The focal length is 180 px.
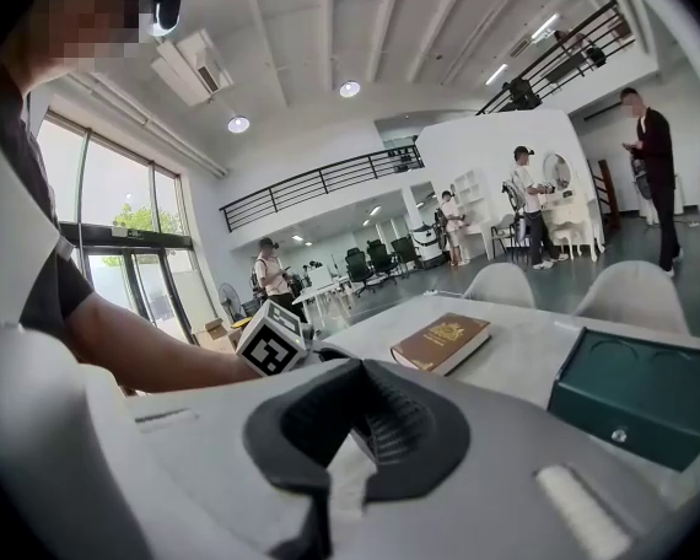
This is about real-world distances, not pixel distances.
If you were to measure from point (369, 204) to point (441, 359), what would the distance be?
5673mm

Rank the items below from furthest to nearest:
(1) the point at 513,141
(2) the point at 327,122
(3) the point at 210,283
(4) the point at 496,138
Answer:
(2) the point at 327,122, (3) the point at 210,283, (4) the point at 496,138, (1) the point at 513,141

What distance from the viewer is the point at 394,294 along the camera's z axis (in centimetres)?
370.1

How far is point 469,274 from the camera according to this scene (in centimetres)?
299.1

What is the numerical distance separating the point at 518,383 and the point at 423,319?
431 millimetres

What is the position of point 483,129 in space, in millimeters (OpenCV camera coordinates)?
(2665, -3027, 2511)

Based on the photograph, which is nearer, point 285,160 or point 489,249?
point 489,249

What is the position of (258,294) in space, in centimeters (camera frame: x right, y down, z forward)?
(-123.3, 19.9, 238.0)

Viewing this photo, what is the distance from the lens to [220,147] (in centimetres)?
446.5

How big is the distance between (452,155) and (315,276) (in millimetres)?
4377

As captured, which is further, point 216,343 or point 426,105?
point 426,105

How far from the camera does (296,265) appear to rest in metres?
7.02

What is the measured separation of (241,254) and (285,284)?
3954 millimetres

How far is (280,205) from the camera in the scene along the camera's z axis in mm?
4974

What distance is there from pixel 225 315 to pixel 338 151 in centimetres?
540.9

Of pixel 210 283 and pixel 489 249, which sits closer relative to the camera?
pixel 489 249

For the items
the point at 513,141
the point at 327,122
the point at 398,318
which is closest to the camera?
the point at 398,318

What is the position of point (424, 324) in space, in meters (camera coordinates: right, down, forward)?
(0.268, 0.166, 0.636)

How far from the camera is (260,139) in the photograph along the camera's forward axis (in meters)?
4.55

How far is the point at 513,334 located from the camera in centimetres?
37.2

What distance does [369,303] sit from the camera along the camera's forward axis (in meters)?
3.68

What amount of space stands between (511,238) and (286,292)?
4.07m

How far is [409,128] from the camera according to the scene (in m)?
5.64
